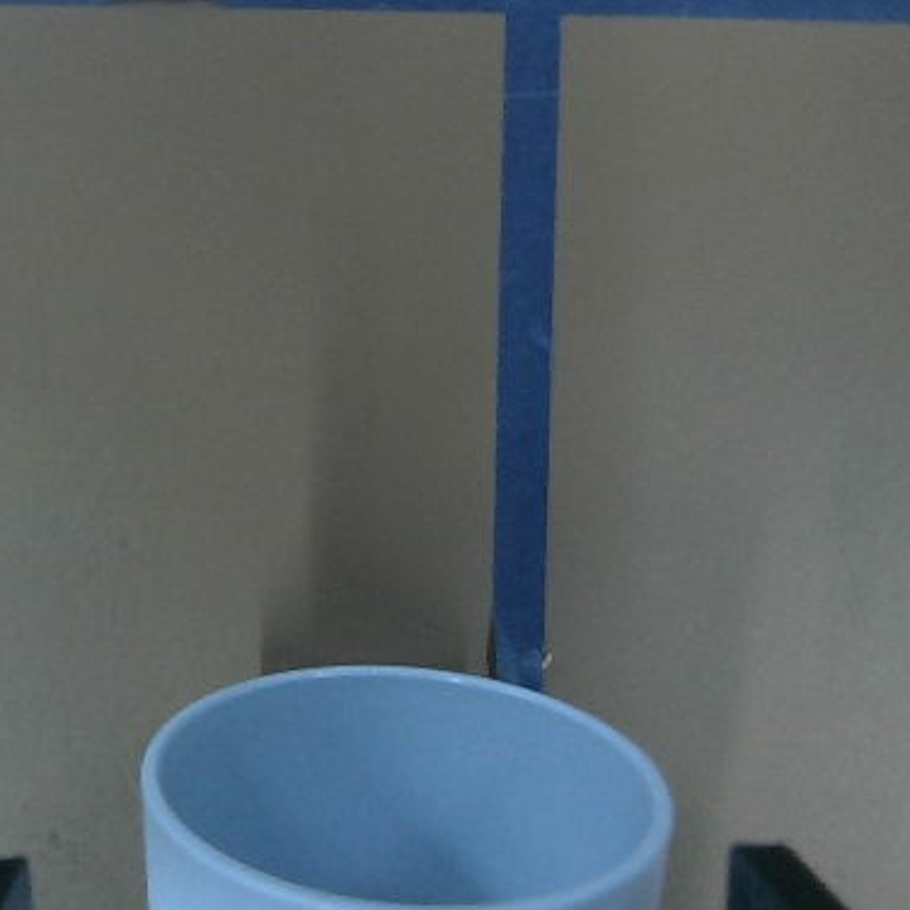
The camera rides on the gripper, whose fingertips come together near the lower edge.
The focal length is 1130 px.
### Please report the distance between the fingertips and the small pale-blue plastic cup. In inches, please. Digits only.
1.6

